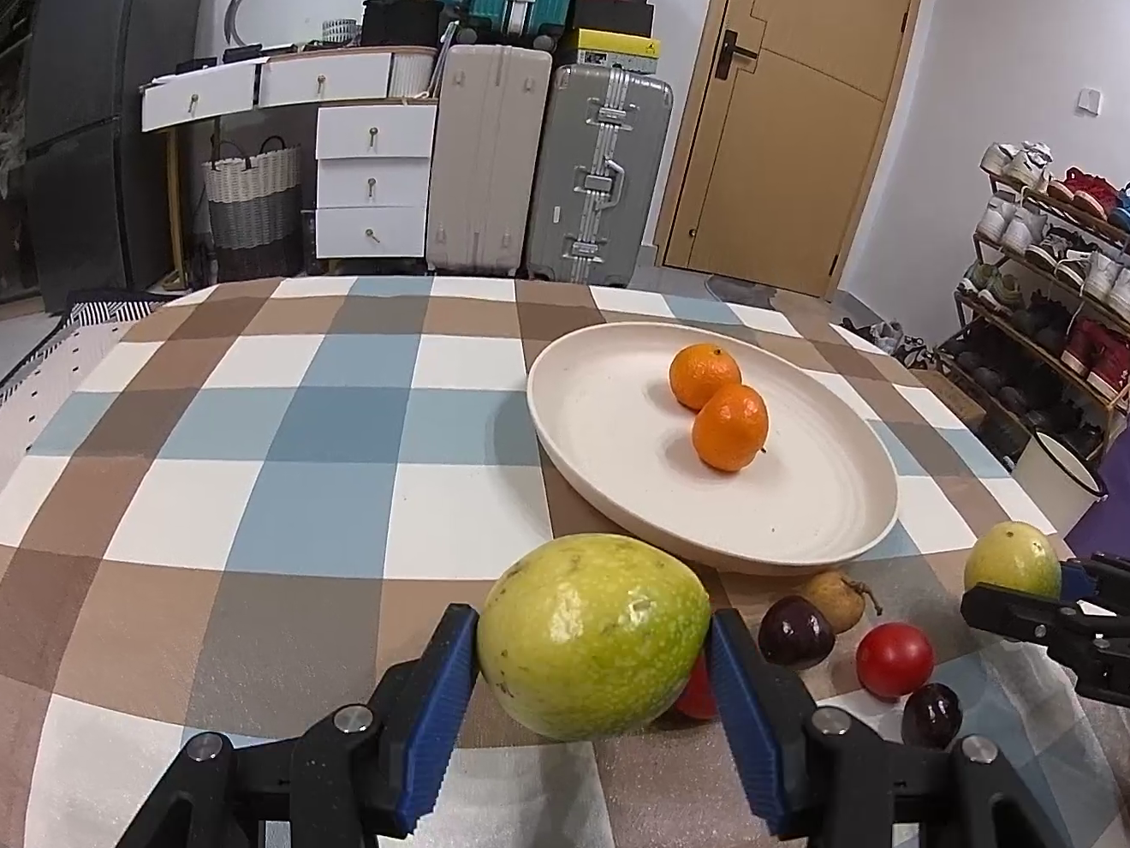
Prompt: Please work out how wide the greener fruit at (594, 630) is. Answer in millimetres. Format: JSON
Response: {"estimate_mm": 45}

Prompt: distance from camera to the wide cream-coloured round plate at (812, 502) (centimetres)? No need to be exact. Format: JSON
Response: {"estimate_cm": 25}

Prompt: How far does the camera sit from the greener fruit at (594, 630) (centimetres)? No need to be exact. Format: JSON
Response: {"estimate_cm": 10}

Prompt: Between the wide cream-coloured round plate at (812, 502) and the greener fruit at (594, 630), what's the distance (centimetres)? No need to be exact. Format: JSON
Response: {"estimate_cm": 19}

